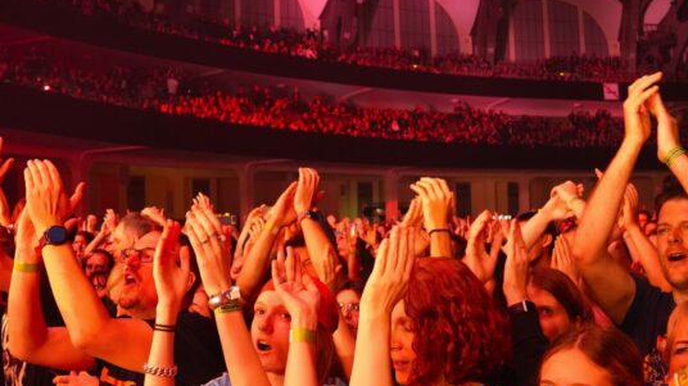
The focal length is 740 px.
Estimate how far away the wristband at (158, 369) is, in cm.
144.0
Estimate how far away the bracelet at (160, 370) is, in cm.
144.0
